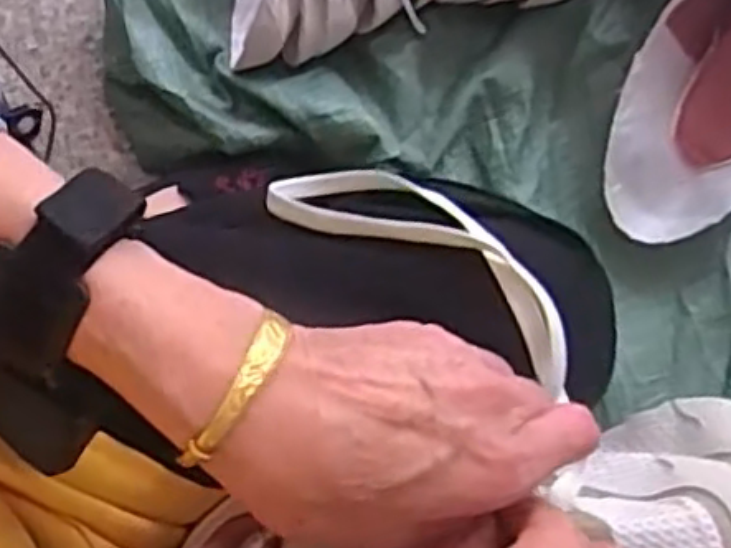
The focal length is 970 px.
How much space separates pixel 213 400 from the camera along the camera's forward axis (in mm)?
284

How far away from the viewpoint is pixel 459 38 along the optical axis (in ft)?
2.873

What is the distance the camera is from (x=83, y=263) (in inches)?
10.89

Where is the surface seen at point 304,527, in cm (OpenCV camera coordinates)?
(-2.0, 7.9, 30.4)

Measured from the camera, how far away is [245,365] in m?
0.293

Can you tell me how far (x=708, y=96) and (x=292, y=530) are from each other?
665mm

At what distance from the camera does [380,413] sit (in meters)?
0.310

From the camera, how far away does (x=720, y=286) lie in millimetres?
862

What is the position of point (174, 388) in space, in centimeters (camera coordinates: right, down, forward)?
(-5.7, 3.4, 28.2)

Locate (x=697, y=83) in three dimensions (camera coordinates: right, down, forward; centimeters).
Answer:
(26.1, -15.4, 85.4)

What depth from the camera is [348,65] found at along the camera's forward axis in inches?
33.73

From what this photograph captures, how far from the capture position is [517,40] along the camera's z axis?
34.54 inches

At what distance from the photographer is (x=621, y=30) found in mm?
889
